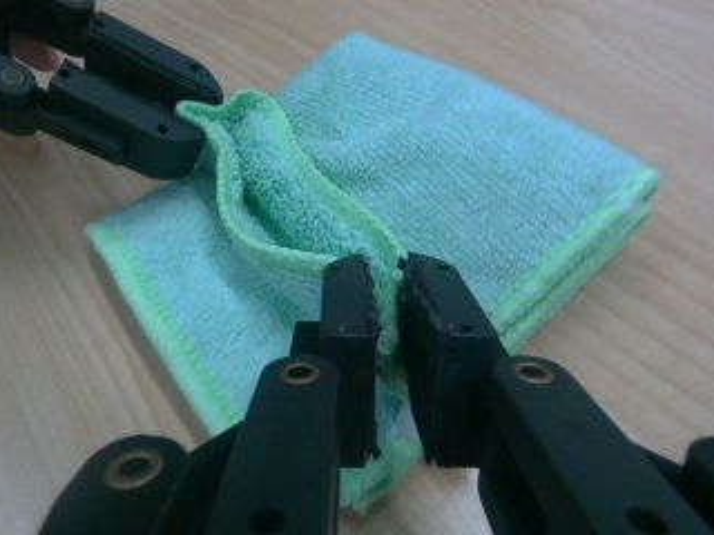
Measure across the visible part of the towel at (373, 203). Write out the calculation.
Real size ≈ 10.9 cm
Edge pixels: (187, 397), (489, 83)
Size in the image = √((489 - 187)² + (397 - 83)²) = 436 px
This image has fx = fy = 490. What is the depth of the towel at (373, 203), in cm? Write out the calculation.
Distance from the camera = focal length · real size / size in the image = 490 · 10.9 / 436 = 12.2 cm
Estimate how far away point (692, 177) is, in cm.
16.4
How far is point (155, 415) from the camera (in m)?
0.126
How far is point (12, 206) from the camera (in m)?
0.181
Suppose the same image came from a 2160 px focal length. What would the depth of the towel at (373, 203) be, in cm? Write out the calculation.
Distance from the camera = focal length · real size / size in the image = 2160 · 10.9 / 436 = 54.0 cm
